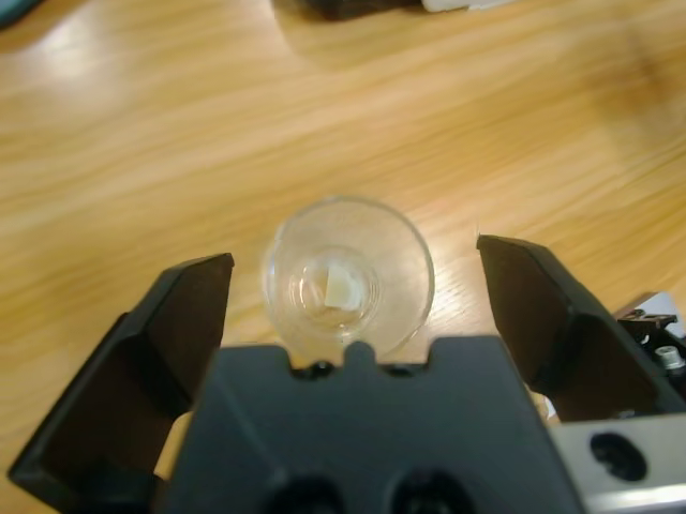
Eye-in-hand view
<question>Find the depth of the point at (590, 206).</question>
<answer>9.9 in</answer>
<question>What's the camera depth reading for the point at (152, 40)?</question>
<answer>8.0 in</answer>
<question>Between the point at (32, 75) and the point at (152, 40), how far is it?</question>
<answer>3.0 in</answer>
